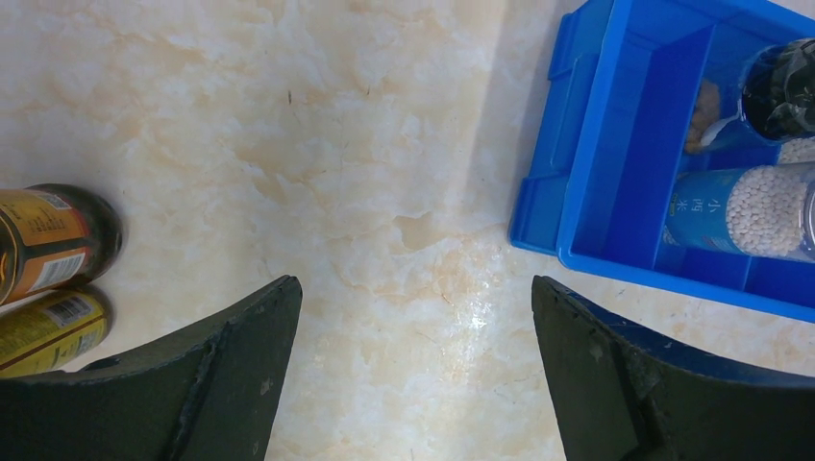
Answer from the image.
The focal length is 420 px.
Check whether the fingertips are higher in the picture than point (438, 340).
Yes.

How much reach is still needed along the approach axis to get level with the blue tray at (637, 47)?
Looking down the gripper's axis, the fingertips are behind the blue tray by 255 mm.

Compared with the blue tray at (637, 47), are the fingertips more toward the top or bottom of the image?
The fingertips are closer to the bottom edge than the blue tray at (637, 47).

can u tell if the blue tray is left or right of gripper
In this image, the blue tray sits on the gripper's right.

